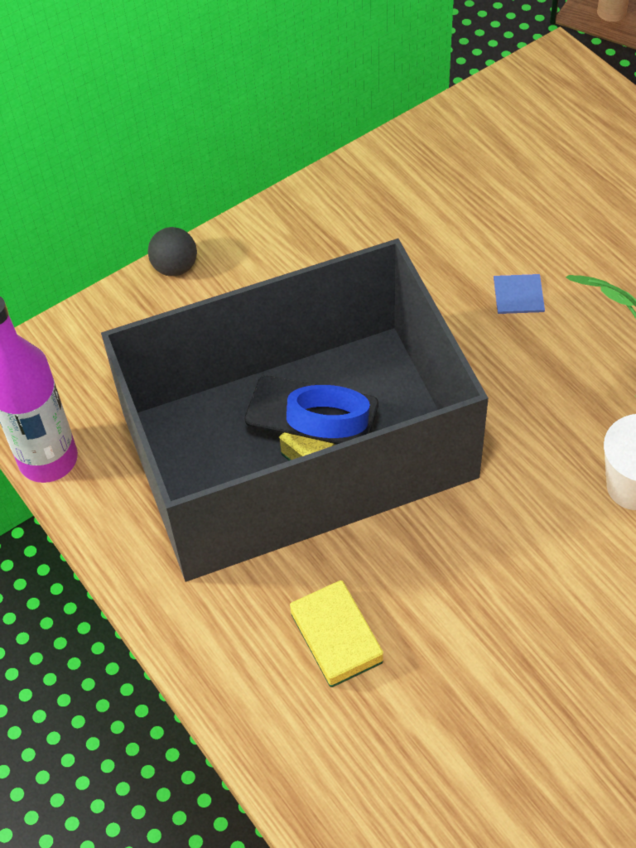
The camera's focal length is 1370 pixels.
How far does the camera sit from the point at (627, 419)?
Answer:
1.62 m
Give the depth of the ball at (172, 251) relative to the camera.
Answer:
1.83 m
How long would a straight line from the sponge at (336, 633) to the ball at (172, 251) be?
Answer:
0.59 m
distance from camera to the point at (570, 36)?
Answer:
2.13 m
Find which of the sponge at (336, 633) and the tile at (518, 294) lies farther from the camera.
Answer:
The tile
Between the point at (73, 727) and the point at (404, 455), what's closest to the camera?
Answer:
The point at (404, 455)
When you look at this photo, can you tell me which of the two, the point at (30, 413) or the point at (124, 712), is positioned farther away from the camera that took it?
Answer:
The point at (124, 712)
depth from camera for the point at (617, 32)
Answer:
3.37 m
